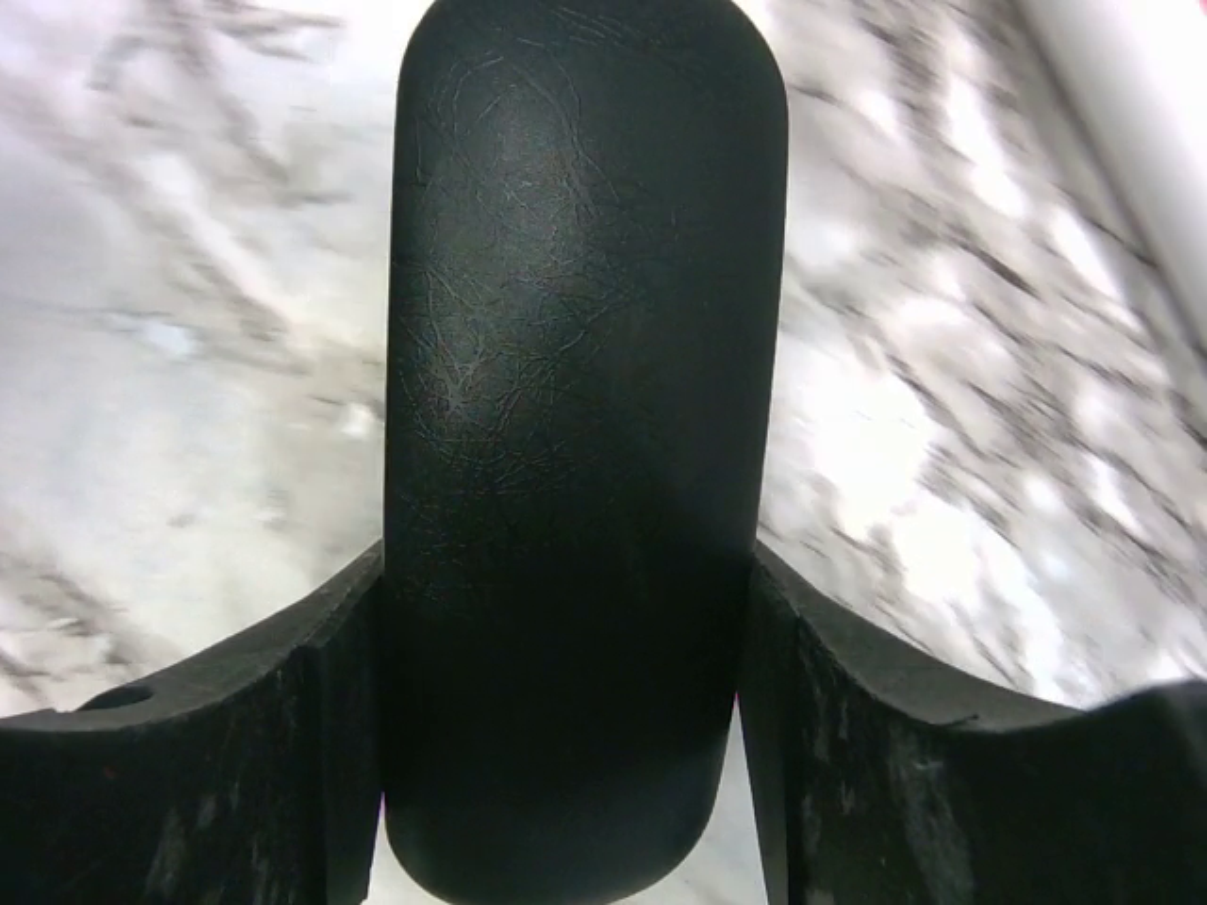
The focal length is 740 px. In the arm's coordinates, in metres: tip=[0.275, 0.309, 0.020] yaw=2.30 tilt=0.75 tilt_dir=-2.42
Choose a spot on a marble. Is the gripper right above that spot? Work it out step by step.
Marble: at (987, 479)
Where the gripper would land: (580, 554)
Error right in the picture ≈ 0.084 m
Error up in the picture ≈ 0.013 m
Picture right, in the arm's axes = (cos(yaw), sin(yaw)) = (cos(2.30), sin(2.30)) = (-0.666, 0.746)
Picture up, in the arm's axes = (-sin(yaw), cos(yaw)) = (-0.746, -0.666)
Move = error right * picture right + error up * picture up = 0.084 * (-0.666, 0.746) + 0.013 * (-0.746, -0.666) = (-0.066, 0.054) m
Goal = tip + move = (0.275, 0.309) + (-0.066, 0.054) = (0.209, 0.363) m
Length of the move = sqrt((-0.066)^2 + 0.054^2) = 0.085 m
Lined up (within 0.02 m)? 0.085 >= 0.02, so no
